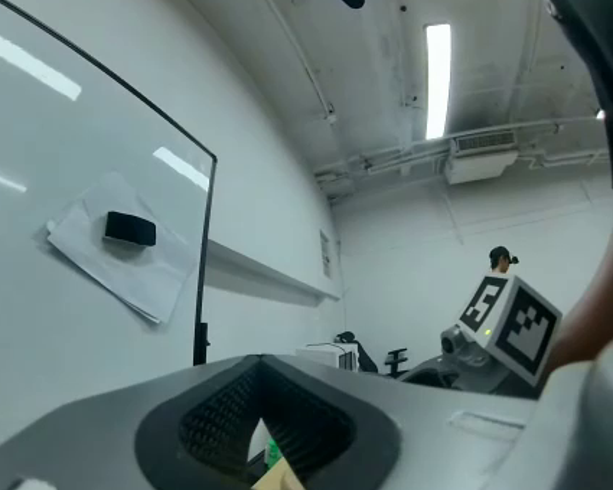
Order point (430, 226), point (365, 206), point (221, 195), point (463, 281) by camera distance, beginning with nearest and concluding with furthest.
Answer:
point (221, 195) < point (463, 281) < point (430, 226) < point (365, 206)

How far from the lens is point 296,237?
6.203ft

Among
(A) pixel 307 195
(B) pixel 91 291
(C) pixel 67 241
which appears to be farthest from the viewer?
(A) pixel 307 195

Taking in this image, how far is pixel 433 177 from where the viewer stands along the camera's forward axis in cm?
338.4

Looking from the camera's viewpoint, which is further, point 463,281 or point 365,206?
point 365,206

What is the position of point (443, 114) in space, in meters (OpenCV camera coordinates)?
(1.409, -1.294, 1.899)

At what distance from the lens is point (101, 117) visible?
1.064 ft

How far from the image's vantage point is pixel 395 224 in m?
3.378

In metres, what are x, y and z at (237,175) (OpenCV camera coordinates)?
(-0.384, -0.404, 1.164)

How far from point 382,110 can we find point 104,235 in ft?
9.517

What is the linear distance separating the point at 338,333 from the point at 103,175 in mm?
3029

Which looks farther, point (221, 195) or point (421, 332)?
point (421, 332)

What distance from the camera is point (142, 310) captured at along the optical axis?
14.55 inches

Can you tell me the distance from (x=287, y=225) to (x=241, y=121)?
850 mm

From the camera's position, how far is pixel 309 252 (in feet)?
7.073

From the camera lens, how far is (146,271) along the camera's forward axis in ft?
1.310

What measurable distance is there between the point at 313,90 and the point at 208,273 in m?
1.989

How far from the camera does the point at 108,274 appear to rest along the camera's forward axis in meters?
0.316

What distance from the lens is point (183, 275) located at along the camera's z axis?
501 mm

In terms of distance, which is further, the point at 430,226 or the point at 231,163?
the point at 430,226

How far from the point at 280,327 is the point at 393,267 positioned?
216.5 cm

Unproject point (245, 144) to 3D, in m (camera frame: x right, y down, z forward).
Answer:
(-0.383, -0.671, 1.335)

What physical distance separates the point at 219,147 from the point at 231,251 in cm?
56.8
